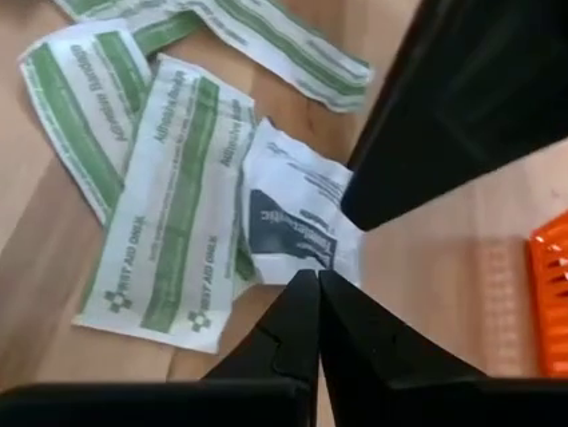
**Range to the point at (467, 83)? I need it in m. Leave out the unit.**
0.096

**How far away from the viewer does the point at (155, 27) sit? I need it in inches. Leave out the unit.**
5.3

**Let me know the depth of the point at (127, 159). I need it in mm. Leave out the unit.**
118

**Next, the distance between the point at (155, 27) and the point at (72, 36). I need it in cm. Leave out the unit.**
2.6

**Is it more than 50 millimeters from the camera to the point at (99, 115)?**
yes

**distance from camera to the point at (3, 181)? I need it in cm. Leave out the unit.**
10.0

